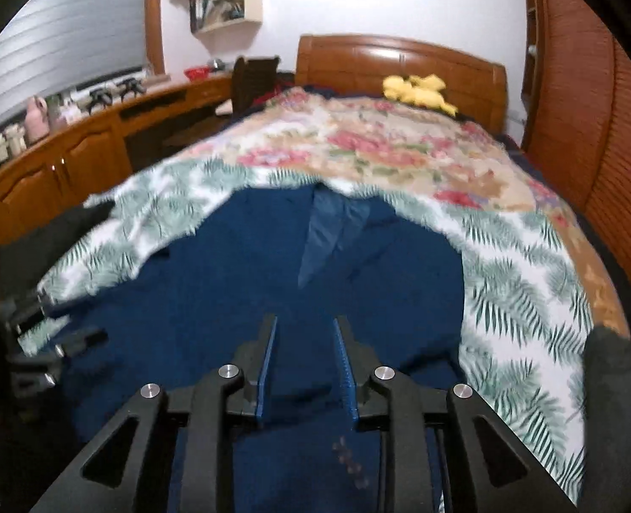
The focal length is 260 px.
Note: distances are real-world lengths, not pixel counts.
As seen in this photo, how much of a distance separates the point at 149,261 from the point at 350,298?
30.9 centimetres

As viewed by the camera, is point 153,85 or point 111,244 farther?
point 153,85

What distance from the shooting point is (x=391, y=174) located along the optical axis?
0.65 m

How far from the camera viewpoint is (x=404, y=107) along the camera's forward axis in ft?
4.06

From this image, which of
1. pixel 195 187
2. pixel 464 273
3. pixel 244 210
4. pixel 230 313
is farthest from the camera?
pixel 195 187

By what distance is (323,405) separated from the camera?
0.688 feet

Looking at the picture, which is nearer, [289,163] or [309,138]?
[289,163]

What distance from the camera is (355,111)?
1231 mm

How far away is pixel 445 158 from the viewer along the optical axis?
776 millimetres

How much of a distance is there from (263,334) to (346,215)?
38.9 cm

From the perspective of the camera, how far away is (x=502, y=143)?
1094 millimetres

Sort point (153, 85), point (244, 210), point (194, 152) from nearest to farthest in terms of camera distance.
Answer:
point (244, 210), point (194, 152), point (153, 85)

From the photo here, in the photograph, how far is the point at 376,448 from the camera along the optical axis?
0.18 meters

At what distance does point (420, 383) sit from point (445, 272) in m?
0.17

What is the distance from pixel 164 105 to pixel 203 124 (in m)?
0.30

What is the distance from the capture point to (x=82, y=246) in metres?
0.37

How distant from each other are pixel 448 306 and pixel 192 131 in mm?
1591

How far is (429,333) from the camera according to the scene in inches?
10.04

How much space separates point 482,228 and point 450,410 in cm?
50.8

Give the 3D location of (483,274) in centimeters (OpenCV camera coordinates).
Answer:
(27.3, 2.9, 36.2)

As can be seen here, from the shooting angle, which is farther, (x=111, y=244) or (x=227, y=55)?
(x=227, y=55)

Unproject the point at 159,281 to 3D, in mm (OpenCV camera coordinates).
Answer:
(-222, 36, 325)

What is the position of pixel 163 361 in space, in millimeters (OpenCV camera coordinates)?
(-162, 113, 231)
